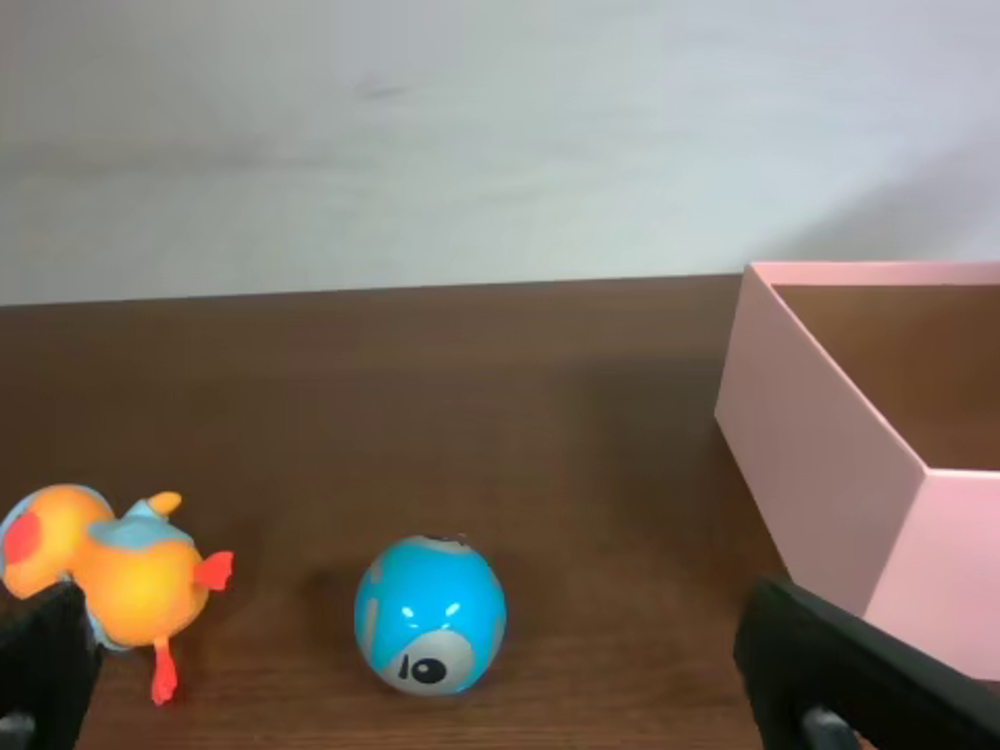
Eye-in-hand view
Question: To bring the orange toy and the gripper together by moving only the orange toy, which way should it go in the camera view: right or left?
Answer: Right.

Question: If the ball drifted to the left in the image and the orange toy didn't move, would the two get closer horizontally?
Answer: Yes.

